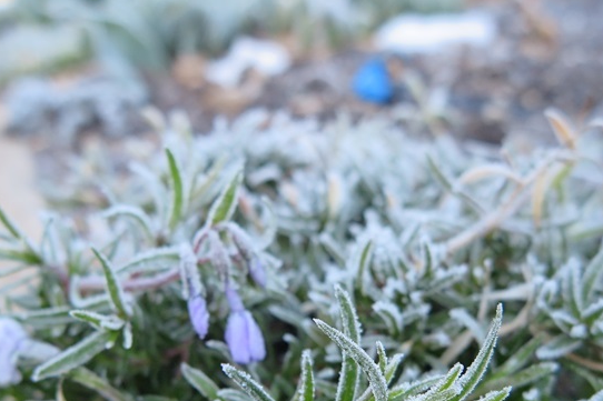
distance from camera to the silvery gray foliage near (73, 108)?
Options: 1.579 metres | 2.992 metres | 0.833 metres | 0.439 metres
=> 0.833 metres
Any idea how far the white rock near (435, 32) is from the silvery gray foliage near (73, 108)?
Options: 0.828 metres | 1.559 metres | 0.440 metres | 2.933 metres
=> 0.440 metres
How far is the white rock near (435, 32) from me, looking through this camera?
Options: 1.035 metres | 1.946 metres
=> 1.035 metres
